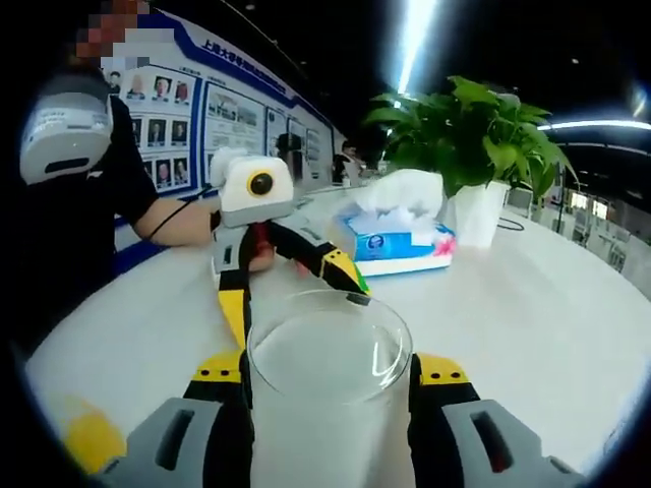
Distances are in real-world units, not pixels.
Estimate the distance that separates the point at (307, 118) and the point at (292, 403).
~486.9 cm
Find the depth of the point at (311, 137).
~432.8 cm
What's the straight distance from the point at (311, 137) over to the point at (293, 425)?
~500.4 cm
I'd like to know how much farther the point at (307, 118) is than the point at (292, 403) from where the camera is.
~387.0 cm
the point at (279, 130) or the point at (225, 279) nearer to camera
The point at (225, 279)
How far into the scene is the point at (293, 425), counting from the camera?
~8.1 cm
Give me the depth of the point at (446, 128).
~25.8 cm
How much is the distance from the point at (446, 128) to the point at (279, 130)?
~332.3 cm
